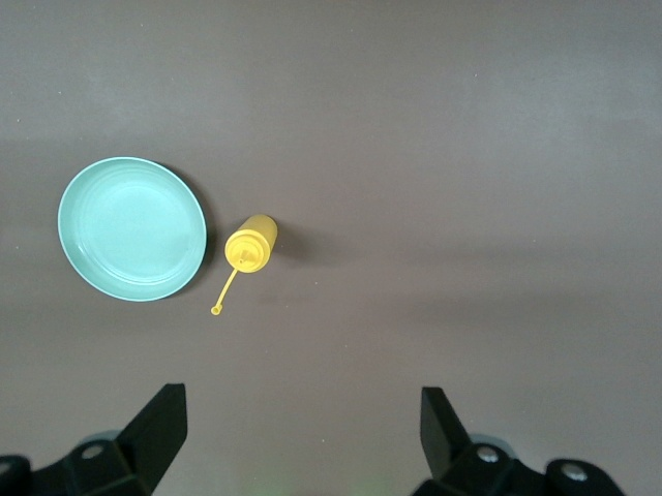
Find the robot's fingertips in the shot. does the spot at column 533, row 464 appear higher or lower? lower
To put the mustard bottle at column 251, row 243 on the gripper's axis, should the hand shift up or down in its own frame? up
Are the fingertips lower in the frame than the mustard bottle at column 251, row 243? yes
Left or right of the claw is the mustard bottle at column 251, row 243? left
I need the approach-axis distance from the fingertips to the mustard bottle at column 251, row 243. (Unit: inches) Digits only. 10.2
